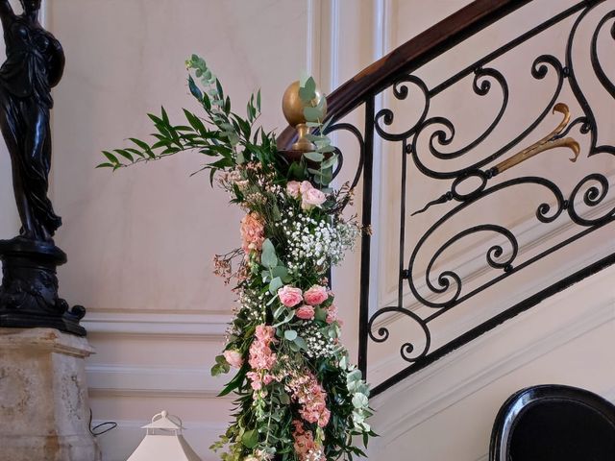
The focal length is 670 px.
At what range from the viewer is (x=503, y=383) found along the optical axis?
198 cm

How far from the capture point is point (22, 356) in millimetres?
2518

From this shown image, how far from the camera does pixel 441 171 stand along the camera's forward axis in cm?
323

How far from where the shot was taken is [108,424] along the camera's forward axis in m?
3.00

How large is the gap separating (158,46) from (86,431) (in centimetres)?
183

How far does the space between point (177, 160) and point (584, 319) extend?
2008mm

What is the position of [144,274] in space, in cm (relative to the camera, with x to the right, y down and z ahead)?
(-77, 21, 319)

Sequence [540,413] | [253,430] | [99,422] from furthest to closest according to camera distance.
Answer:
1. [99,422]
2. [540,413]
3. [253,430]

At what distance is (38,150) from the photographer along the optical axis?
9.04ft

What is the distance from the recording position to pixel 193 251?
126 inches

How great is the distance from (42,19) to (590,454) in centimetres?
300

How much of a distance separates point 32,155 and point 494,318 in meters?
1.91

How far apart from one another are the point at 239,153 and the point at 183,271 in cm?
164

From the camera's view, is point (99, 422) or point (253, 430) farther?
point (99, 422)

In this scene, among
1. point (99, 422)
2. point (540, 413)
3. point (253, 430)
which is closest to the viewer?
point (253, 430)

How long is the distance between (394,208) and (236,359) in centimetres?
188

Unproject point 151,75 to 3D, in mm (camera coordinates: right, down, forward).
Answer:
(-765, -761, 3297)

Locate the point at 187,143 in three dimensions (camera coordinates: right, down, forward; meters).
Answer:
(-0.30, -0.22, 1.67)

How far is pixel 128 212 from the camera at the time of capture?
10.6 ft

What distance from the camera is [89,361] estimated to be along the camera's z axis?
308cm

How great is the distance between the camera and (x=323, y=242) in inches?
61.8

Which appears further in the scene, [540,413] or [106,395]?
[106,395]

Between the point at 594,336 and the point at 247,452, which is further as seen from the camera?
the point at 594,336
